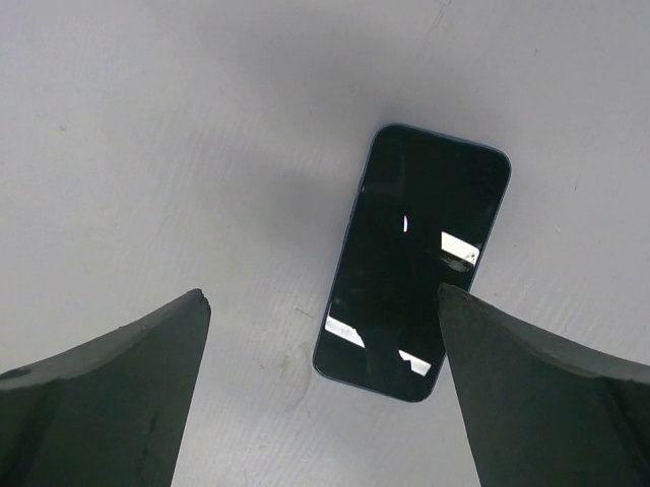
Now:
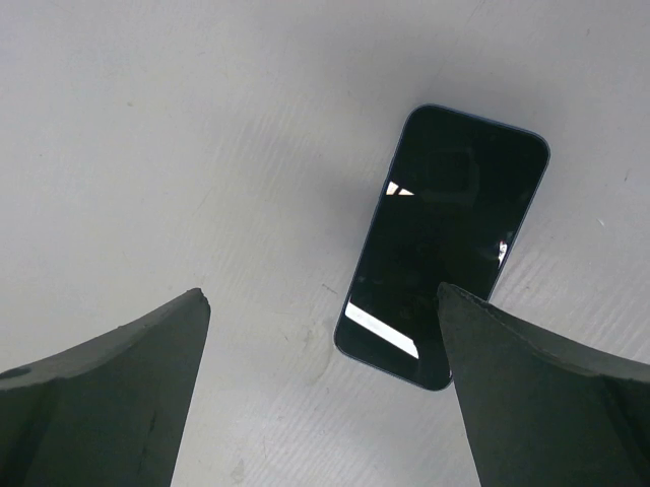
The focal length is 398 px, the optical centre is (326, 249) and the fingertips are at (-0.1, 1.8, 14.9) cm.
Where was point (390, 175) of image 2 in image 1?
[360, 192]
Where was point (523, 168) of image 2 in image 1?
[488, 183]
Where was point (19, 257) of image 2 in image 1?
out of view
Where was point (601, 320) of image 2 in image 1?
[562, 317]
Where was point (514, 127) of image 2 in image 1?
[478, 144]
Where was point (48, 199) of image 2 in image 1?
out of view
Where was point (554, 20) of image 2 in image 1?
[506, 39]
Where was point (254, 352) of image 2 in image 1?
[228, 384]
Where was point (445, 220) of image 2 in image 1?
[417, 234]
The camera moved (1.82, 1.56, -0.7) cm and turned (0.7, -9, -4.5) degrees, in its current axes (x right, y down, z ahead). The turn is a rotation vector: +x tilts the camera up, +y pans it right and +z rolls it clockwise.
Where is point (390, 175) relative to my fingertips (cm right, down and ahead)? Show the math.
Match in image 1: (360, 192)
Lens distortion: small
Corrected for the turn = (360, 192) rotated by (-0.7, 9, 4.5) degrees = (429, 201)
Shift in x = 429 - 390 = 39 px
Pixels from centre = 429 - 326 = 103 px
Depth = (focal length * move right - pixels from centre * move ahead) / shift = (398 * 1.82 - 103 * (-0.7)) / 39 = (724.36 - (-72.1)) / 39 = 796.46 / 39 = 20.4 cm
Right of the camera = (x - centre x) * depth / focal length = (390 - 326) * 20.4 / 398 = 3.3 cm
Down from the camera = (y - centre y) * depth / focal length = (175 - 249) * 20.4 / 398 = -3.8 cm
From the fingertips = (right, down, depth) - fingertips = (3.3, -3.8, 20.4) - (-0.1, 1.8, 14.9) = (3.4, -5.6, 5.5) cm
If I closed now, would that point be between the fingertips? no
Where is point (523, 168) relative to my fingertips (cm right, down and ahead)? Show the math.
Match in image 1: (488, 183)
Lens distortion: small
Corrected for the turn = (488, 183) rotated by (-0.7, 9, 4.5) degrees = (571, 199)
Shift in x = 571 - 523 = 48 px
Pixels from centre = 571 - 326 = 245 px
Depth = (focal length * move right - pixels from centre * move ahead) / shift = (398 * 1.82 - 245 * (-0.7)) / 48 = (724.36 - (-171.5)) / 48 = 895.86 / 48 = 18.7 cm
Right of the camera = (x - centre x) * depth / focal length = (523 - 326) * 18.7 / 398 = 9.3 cm
Down from the camera = (y - centre y) * depth / focal length = (168 - 249) * 18.7 / 398 = -3.8 cm
From the fingertips = (right, down, depth) - fingertips = (9.3, -3.8, 18.7) - (-0.1, 1.8, 14.9) = (9.4, -5.6, 3.8) cm
If I closed now, would that point be between the fingertips? no
